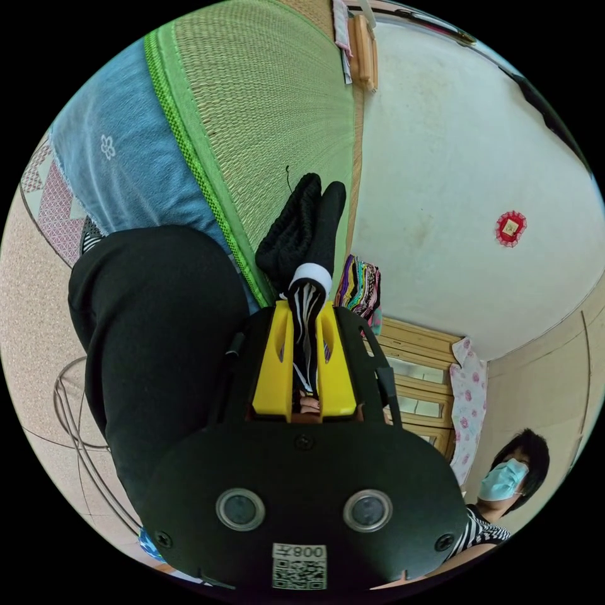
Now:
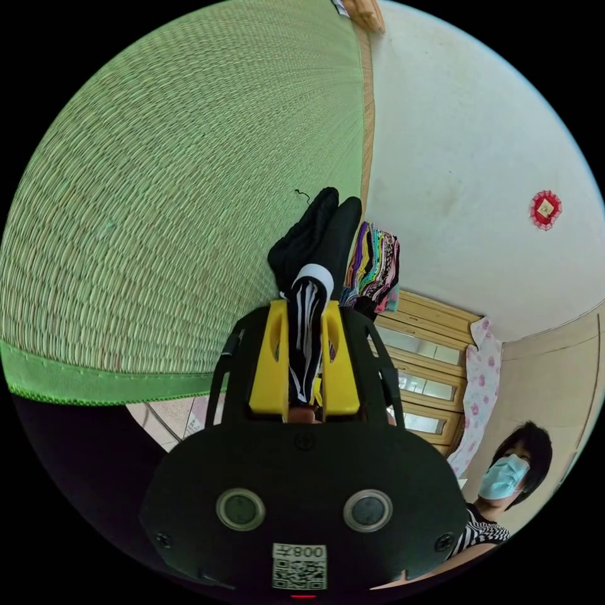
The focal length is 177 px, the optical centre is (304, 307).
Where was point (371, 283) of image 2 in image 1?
[356, 306]
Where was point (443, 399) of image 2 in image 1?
[432, 417]
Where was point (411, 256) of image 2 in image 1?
[392, 284]
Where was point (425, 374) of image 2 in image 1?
[412, 393]
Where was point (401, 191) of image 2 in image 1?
[381, 229]
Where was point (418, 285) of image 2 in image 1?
[399, 312]
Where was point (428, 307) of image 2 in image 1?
[410, 332]
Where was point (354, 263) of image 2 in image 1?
[341, 289]
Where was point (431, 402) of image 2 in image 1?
[420, 420]
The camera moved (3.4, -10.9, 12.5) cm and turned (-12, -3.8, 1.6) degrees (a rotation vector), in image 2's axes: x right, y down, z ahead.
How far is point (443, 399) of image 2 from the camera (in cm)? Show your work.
Same point in image 1: (432, 417)
Lens distortion: too large to triangulate
Estimated depth ≈ 115.3 cm
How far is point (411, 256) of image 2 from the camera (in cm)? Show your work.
Same point in image 1: (392, 284)
Lens distortion: too large to triangulate
Estimated depth ≈ 107.5 cm
